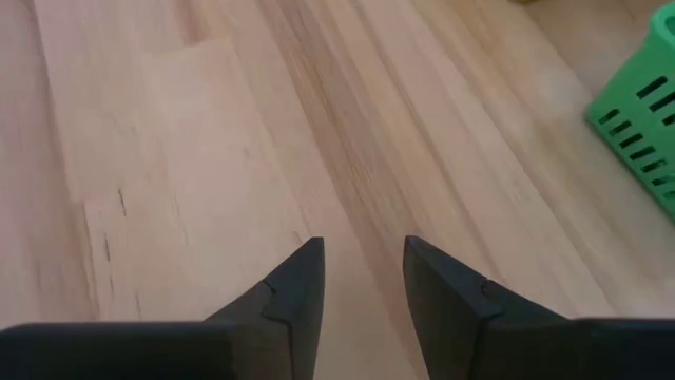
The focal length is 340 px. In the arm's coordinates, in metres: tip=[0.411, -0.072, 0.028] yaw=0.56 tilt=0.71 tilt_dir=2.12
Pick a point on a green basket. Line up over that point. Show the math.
Green basket: pixel (638, 100)
Where the gripper would land: (358, 266)
Gap right in the image ≈ 0.112 m
Gap up in the image ≈ 0.062 m
Image right, in the arm's axes = (cos(yaw), sin(yaw)) = (cos(0.56), sin(0.56)) = (0.847, 0.531)
Image up, in the arm's axes = (-sin(yaw), cos(yaw)) = (-0.531, 0.847)
Move = gap right × image right + gap up × image up = 0.112 × (0.847, 0.531) + 0.062 × (-0.531, 0.847) = (0.062, 0.112) m
Goal = tip + move = (0.411, -0.072) + (0.062, 0.112) = (0.473, 0.040) m
Distance to move = √(0.062² + 0.112²) = 0.128 m
Lined up before the move (within 0.02 m)? 0.128 ≥ 0.02, so no
